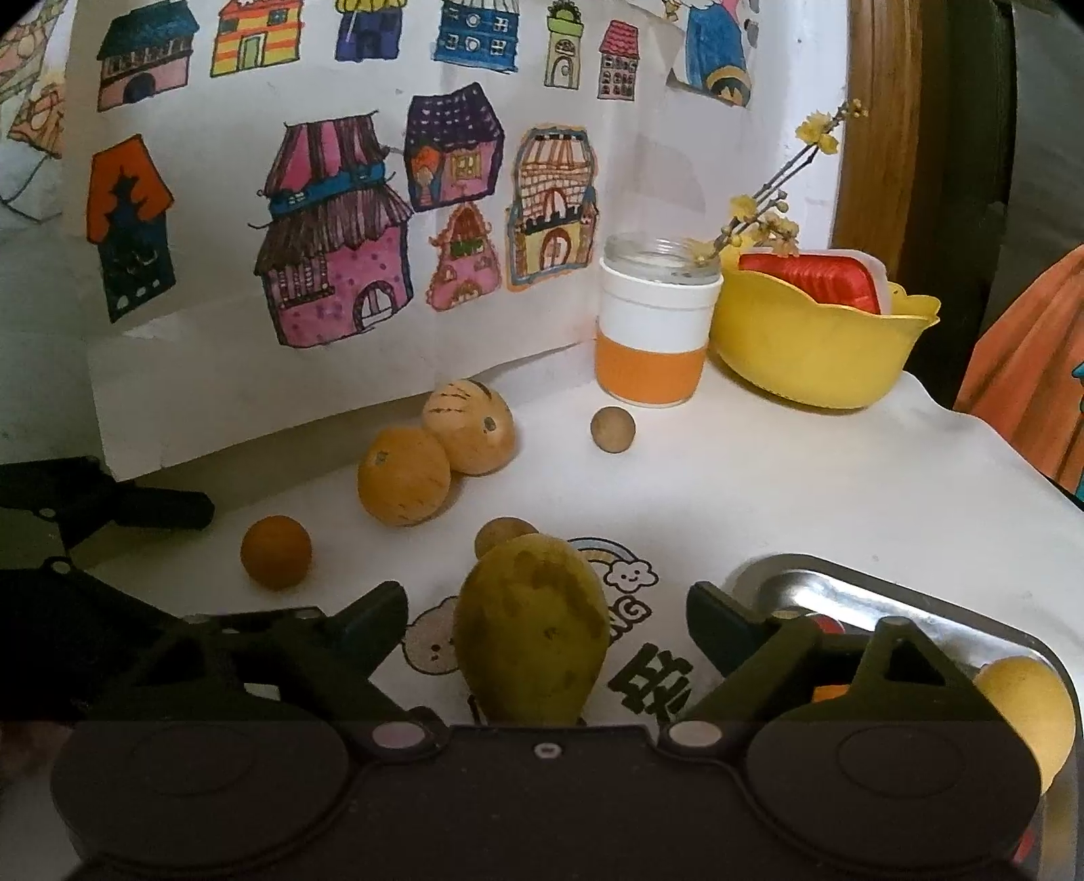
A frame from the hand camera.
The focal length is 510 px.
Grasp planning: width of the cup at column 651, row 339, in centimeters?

7.6

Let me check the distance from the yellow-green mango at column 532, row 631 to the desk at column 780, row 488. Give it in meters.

0.200

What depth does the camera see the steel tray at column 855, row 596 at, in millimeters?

195

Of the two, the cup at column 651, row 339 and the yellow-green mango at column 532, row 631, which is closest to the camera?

yellow-green mango

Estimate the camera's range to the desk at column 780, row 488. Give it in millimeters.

278

